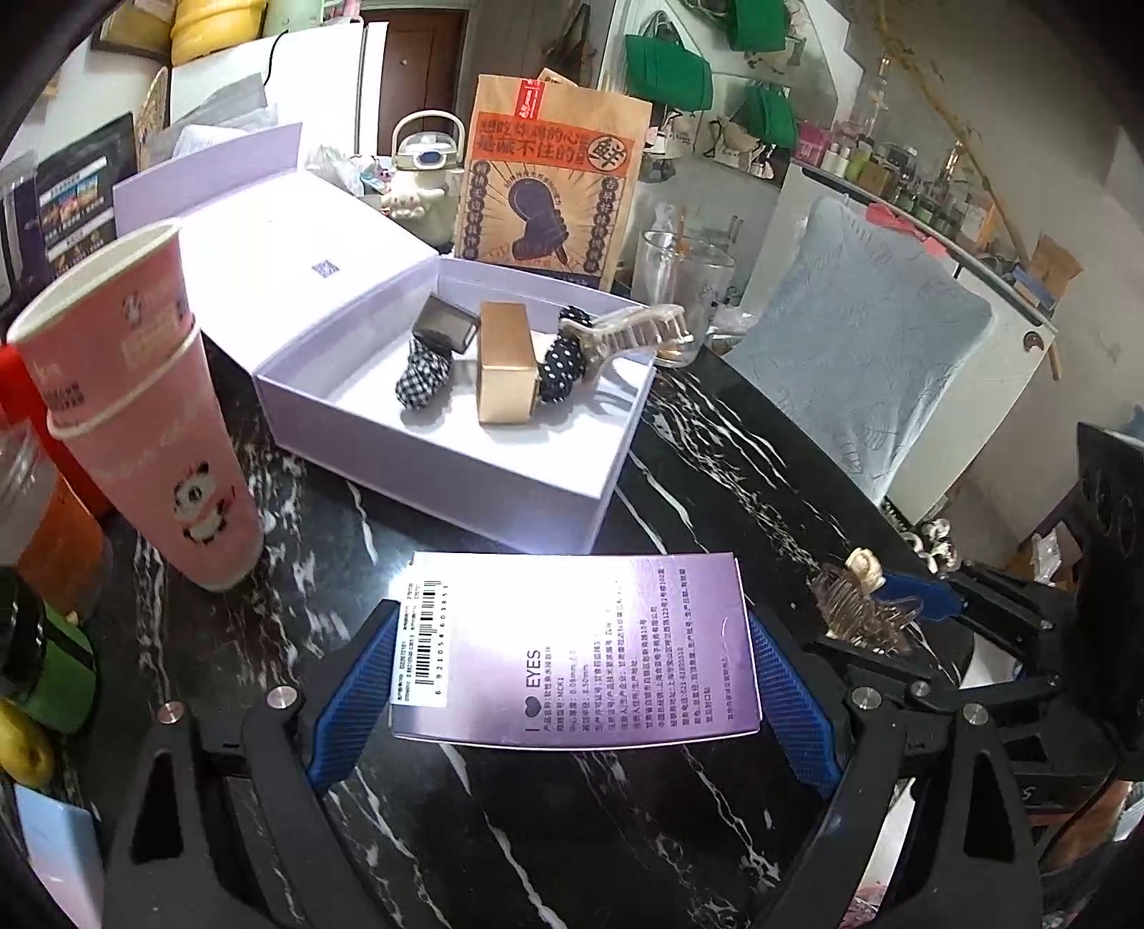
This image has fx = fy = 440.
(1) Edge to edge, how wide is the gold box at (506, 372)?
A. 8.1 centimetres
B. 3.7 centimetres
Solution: B
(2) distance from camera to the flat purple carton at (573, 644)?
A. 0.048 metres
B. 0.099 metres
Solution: B
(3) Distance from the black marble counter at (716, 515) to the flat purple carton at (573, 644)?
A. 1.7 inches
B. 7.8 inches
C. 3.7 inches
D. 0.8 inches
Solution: B
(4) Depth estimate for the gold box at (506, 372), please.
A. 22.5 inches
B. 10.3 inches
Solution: B
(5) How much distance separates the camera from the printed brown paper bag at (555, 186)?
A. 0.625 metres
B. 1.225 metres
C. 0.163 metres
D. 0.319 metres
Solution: D
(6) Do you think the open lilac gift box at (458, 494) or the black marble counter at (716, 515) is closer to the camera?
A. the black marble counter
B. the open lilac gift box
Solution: B
